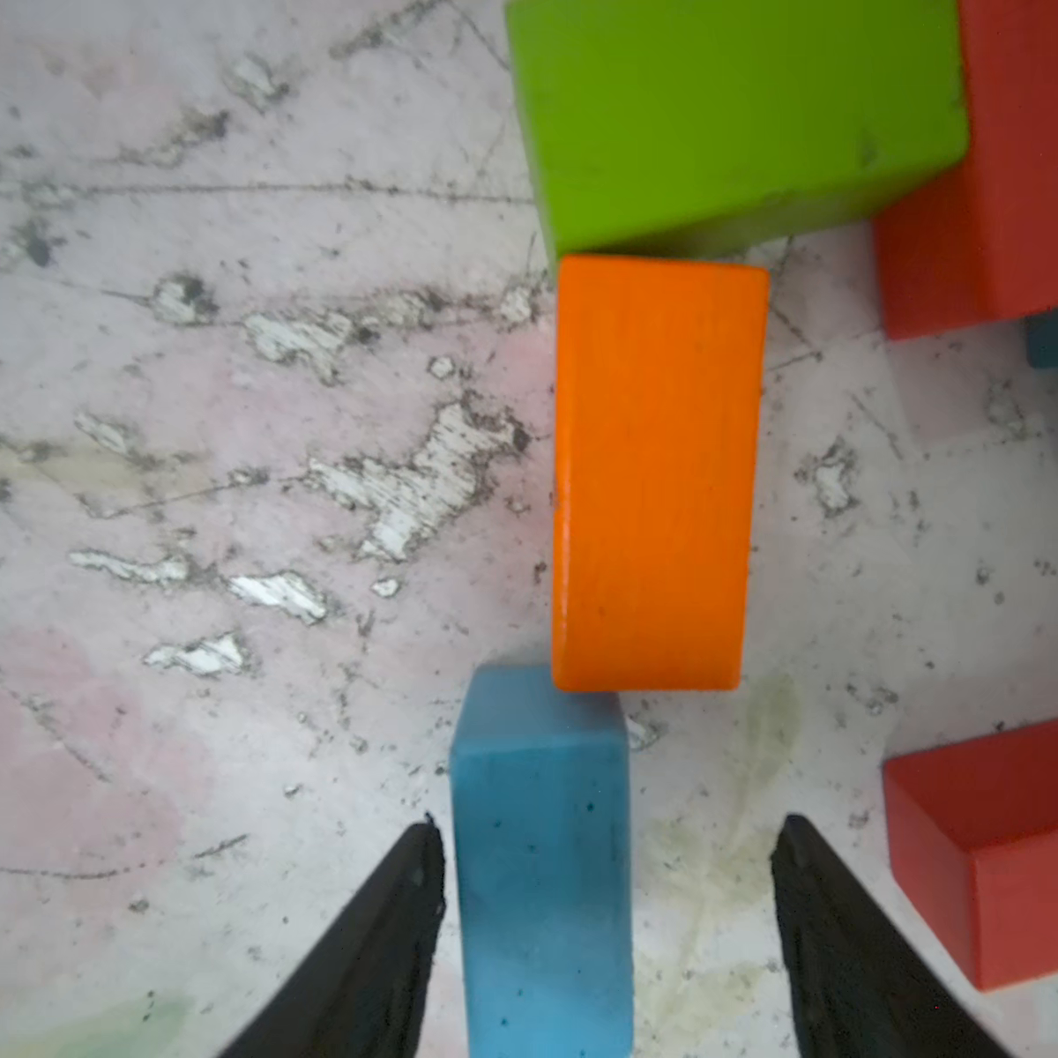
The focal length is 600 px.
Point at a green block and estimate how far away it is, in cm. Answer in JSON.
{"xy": [724, 122], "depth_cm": 8.0}
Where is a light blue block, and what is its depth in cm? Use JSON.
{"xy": [541, 743], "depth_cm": 9.1}
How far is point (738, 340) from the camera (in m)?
0.084
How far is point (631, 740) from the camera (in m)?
0.124
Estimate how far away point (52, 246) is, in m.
0.101
